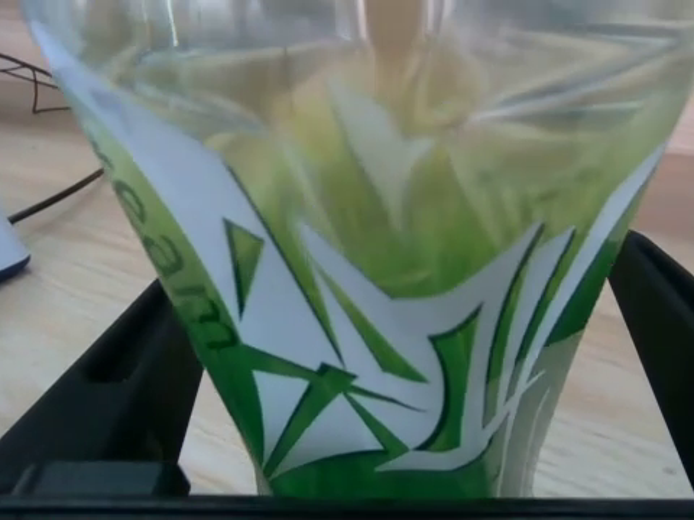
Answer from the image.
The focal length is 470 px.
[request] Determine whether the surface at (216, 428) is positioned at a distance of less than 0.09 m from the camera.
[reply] No
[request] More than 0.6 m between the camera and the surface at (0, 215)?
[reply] No
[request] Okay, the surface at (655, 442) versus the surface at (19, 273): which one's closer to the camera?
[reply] The surface at (655, 442)
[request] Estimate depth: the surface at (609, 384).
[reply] 0.171 m
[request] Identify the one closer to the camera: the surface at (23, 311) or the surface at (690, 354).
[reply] The surface at (690, 354)
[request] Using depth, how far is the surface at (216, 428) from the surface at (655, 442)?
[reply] 0.156 m
